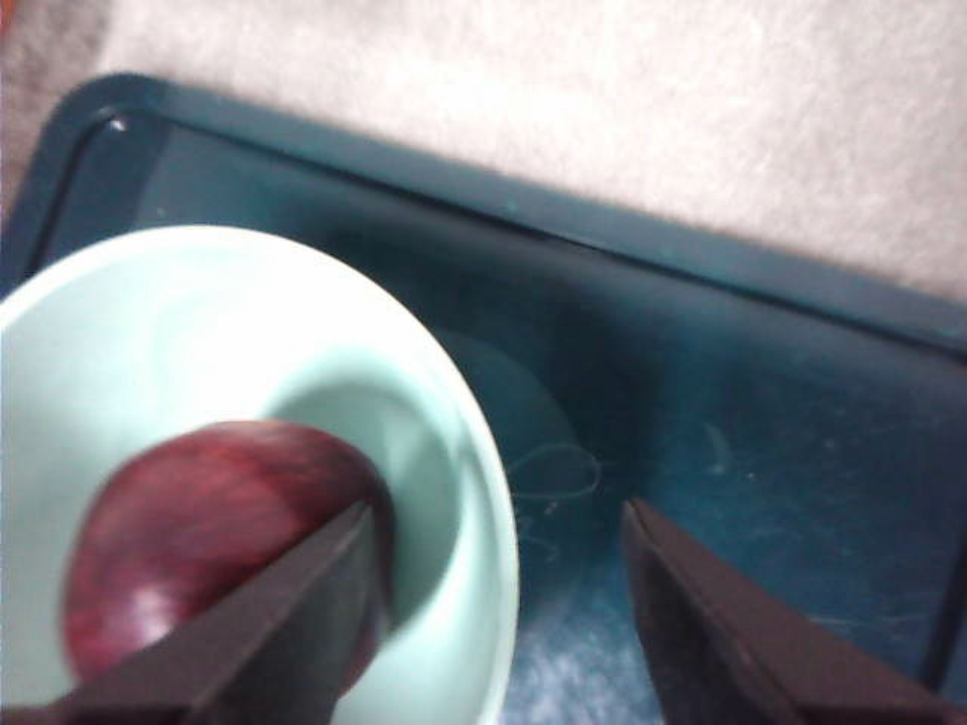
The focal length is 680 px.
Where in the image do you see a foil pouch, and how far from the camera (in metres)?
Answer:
Not in frame.
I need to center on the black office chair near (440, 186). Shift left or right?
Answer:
Not in view.
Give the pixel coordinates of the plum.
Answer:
(212, 527)
